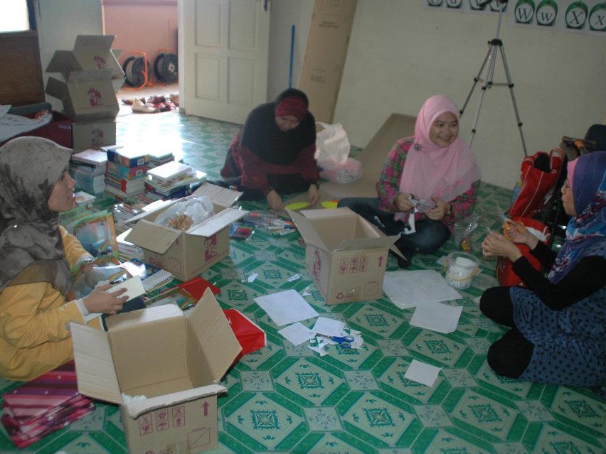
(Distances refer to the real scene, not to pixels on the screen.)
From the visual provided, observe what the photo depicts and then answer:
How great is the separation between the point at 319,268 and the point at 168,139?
2.82 meters

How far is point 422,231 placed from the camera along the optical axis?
10.1 feet

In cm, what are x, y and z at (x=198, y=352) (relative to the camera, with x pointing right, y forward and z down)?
(-38, 182, 45)

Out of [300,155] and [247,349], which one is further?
[300,155]

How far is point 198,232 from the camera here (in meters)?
2.50

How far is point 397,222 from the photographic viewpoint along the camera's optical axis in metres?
3.08

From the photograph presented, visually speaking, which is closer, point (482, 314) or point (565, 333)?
point (565, 333)

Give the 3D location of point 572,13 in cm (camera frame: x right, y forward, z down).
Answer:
(210, 389, -166)

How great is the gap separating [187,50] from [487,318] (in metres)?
4.40

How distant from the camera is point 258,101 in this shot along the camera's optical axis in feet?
17.7

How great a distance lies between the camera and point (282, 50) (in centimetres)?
533

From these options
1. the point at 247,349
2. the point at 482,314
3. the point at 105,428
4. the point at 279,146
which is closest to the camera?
the point at 105,428

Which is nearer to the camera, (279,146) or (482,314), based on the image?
(482,314)

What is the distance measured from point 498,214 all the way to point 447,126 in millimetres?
1270

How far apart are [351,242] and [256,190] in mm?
1447

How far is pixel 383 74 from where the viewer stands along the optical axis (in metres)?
4.84

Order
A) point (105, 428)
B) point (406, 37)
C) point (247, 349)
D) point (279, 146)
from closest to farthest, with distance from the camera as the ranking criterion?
point (105, 428) → point (247, 349) → point (279, 146) → point (406, 37)

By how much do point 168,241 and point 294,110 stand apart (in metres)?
1.36

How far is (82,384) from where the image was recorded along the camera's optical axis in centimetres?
145

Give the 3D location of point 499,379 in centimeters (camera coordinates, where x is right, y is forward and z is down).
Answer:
(85, 217, 66)

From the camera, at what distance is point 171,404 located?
1.47m

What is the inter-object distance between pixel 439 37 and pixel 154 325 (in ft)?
12.4

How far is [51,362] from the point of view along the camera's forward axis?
71.9 inches
